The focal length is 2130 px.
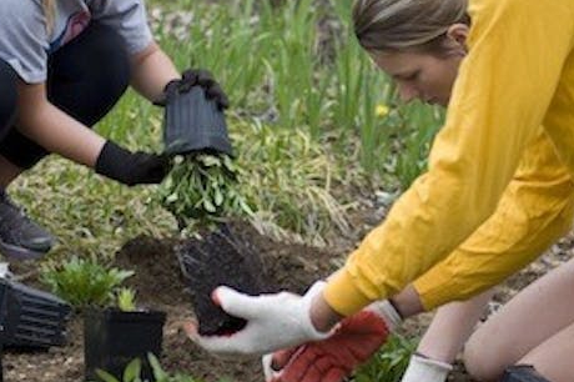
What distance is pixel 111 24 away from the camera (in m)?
4.86

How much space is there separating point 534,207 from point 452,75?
31 centimetres

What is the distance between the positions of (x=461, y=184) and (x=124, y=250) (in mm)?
1882

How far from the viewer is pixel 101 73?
485cm

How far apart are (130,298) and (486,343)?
70 centimetres

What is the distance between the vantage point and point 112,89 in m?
4.90

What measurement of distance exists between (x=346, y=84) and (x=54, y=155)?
852mm

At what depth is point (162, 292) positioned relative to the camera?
4.75 meters

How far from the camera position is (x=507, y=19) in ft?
10.2

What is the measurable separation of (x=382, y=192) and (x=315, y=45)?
3.74 feet

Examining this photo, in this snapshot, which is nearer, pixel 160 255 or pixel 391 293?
pixel 391 293

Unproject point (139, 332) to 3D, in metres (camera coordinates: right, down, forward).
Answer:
(-0.28, 0.27, 4.04)

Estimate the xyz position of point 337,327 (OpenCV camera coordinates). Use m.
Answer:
(0.09, 0.24, 3.67)

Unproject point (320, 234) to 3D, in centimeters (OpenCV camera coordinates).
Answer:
(8, 11, 524)

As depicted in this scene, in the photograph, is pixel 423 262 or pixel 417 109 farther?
pixel 417 109

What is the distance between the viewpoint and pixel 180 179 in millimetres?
4436

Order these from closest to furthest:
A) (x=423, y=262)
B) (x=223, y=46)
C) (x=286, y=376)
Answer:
(x=423, y=262) → (x=286, y=376) → (x=223, y=46)

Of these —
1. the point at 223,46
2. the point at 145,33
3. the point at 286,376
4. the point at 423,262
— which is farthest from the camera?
the point at 223,46

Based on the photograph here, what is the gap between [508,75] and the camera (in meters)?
3.11

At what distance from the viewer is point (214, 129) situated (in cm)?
441

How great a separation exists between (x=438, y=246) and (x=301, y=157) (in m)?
2.28

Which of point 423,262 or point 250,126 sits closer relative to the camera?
point 423,262

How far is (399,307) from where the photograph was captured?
3.93m
